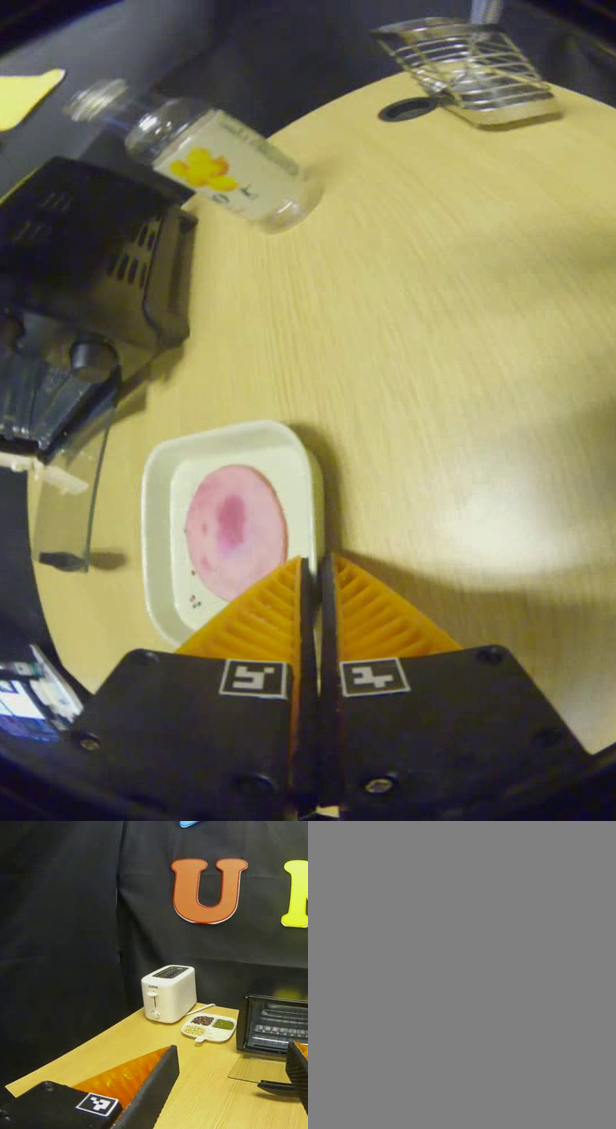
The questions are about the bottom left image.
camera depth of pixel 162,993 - 67.0 cm
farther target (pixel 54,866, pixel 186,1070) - Pixel 54,866
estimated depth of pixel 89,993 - 92.7 cm
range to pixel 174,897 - 87.0 cm
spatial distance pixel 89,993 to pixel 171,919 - 47.1 cm
